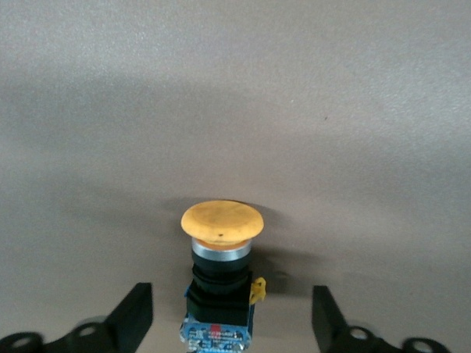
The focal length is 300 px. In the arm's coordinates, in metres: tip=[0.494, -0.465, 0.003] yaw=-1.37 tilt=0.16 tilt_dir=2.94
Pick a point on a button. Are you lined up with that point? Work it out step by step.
Button: at (221, 274)
Spot straight below the gripper: (232, 305)
Error right in the image ≈ -0.003 m
Error up in the image ≈ 0.027 m
Image right, in the arm's axes = (cos(yaw), sin(yaw)) = (cos(-1.37), sin(-1.37)) = (0.199, -0.980)
Image up, in the arm's axes = (-sin(yaw), cos(yaw)) = (0.980, 0.199)
Move = error right × image right + error up × image up = -0.003 × (0.199, -0.980) + 0.027 × (0.980, 0.199) = (0.026, 0.008) m
Target = tip + move = (0.494, -0.465) + (0.026, 0.008) = (0.520, -0.457) m
Distance to move = √(0.026² + 0.008²) = 0.027 m
Lined up (within 0.02 m)? 0.027 ≥ 0.02, so no
